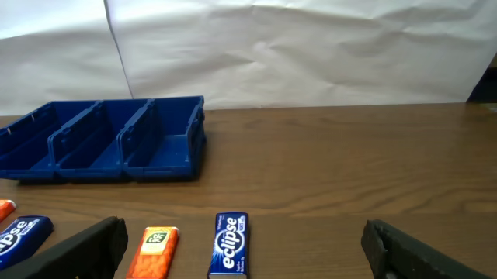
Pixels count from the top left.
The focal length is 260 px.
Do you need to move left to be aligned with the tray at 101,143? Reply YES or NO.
YES
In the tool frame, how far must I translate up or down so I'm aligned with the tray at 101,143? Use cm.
14.4 cm down.
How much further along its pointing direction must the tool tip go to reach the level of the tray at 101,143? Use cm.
32.0 cm forward.
